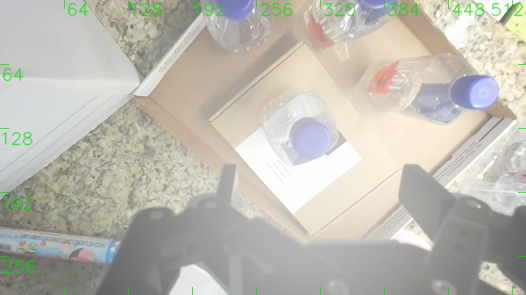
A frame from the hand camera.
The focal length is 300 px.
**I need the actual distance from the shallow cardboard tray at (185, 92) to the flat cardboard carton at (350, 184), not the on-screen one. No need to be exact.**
distance from the shallow cardboard tray at (185, 92) to the flat cardboard carton at (350, 184) is roughly 27 centimetres

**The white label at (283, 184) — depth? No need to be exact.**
Seen from the camera, the white label at (283, 184) lies at a depth of 43 centimetres.

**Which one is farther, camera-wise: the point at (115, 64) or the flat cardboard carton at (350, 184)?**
For the point at (115, 64) versus the flat cardboard carton at (350, 184), the deeper object is the flat cardboard carton at (350, 184).

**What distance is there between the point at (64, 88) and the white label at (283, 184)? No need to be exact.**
The actual distance between the point at (64, 88) and the white label at (283, 184) is close to 29 centimetres.

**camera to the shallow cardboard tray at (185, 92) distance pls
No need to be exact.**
The shallow cardboard tray at (185, 92) sits 42 centimetres from the camera.

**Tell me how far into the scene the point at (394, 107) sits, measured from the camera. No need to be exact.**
The distance between the lens and the point at (394, 107) is 36 centimetres.

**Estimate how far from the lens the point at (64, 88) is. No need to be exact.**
The point at (64, 88) appears at a camera distance of 24 centimetres.

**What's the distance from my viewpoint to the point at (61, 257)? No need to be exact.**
The distance between the lens and the point at (61, 257) is 43 centimetres.

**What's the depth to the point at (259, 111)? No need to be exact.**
The point at (259, 111) appears at a camera distance of 41 centimetres.

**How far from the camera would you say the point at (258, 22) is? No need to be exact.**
The estimated depth of the point at (258, 22) from the camera is 27 centimetres.

